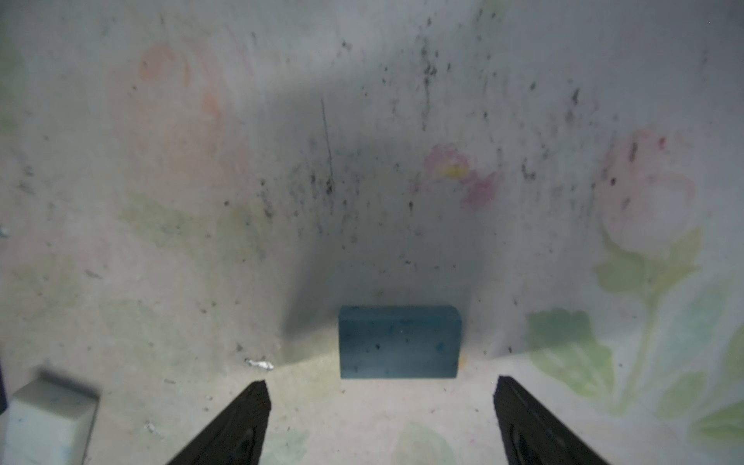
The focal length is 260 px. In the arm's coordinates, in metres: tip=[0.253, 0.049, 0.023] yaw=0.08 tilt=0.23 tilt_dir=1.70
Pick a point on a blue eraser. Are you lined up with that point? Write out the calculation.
Blue eraser: pixel (393, 341)
Spot straight below the gripper: (376, 379)
Error right in the image ≈ 0.006 m
Error up in the image ≈ 0.015 m
Image right, in the arm's axes = (cos(yaw), sin(yaw)) = (cos(0.08), sin(0.08)) = (0.997, 0.080)
Image up, in the arm's axes = (-sin(yaw), cos(yaw)) = (-0.080, 0.997)
Move = error right * image right + error up * image up = 0.006 * (0.997, 0.080) + 0.015 * (-0.080, 0.997) = (0.005, 0.015) m
Goal = tip + move = (0.253, 0.049) + (0.005, 0.015) = (0.258, 0.064) m
Distance to move = sqrt(0.005^2 + 0.015^2) = 0.016 m
Lined up (within 0.02 m)? 0.016 < 0.02, so yes
